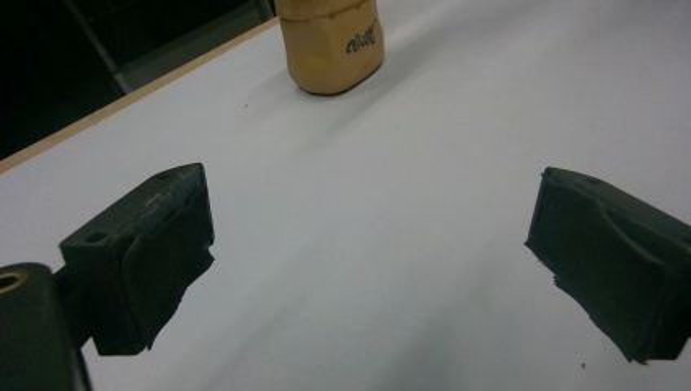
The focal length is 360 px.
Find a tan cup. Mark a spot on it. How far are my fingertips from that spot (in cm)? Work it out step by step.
Where the fingertips would meet: at (377, 201), depth: about 11.2 cm
Tan cup: at (331, 28), depth: about 25.1 cm
Ahead = object depth - fingertip depth = 25.1 - 11.2 = 13.9 cm
Right of the fingertips: about -2.0 cm
Down from the fingertips: about -12.1 cm
Distance = sqrt(ahead^2 + right^2 + down^2) = sqrt(13.9^2 + (-2.0)^2 + (-12.1)^2) = 18.5 cm
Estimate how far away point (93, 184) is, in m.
0.271
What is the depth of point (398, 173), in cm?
20.4
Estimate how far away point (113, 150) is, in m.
0.306
